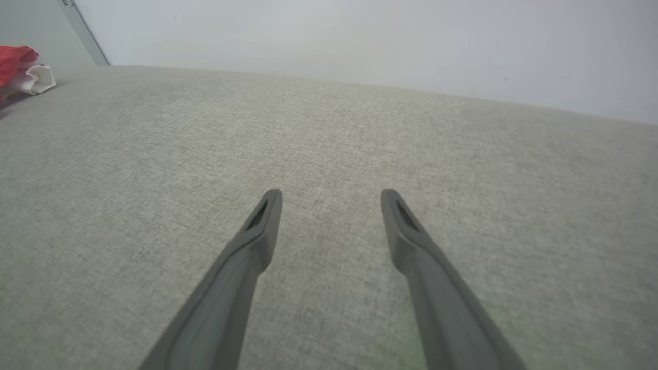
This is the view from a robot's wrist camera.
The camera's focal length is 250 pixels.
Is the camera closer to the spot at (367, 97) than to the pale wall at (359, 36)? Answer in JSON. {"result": true}
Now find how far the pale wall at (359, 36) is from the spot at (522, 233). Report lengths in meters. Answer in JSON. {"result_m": 0.383}
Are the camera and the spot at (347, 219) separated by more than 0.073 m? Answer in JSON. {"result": true}
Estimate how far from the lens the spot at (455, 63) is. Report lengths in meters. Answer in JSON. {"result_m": 0.370}
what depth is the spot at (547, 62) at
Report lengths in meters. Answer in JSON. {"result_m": 0.326}
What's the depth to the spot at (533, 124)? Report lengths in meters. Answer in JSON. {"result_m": 0.195}
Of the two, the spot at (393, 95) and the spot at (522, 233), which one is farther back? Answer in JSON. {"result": "spot at (393, 95)"}
